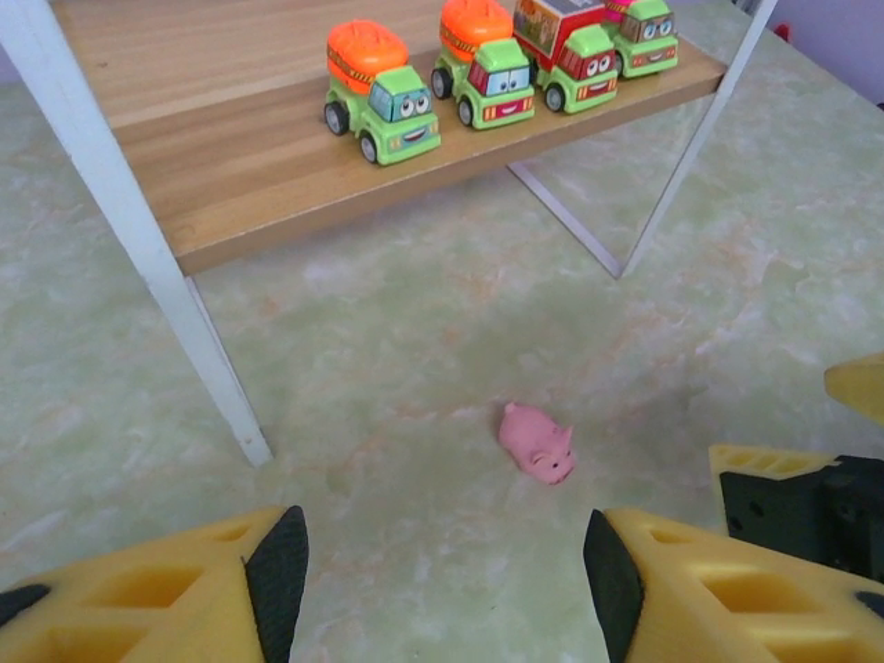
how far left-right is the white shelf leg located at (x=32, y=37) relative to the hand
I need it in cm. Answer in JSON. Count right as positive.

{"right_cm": -8.9}

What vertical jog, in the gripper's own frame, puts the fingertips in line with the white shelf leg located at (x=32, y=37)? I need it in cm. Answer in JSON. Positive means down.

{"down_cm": -7.1}

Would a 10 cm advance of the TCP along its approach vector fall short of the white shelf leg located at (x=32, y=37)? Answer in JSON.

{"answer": false}

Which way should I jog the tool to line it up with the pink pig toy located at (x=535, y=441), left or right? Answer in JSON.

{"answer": "right"}

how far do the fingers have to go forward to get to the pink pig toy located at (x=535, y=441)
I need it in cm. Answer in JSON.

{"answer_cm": 16.3}

